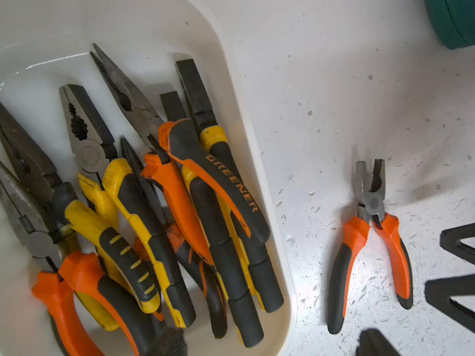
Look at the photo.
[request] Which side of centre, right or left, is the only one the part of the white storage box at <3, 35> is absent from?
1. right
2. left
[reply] 1. right
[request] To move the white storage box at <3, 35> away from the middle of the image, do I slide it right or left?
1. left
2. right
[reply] 1. left
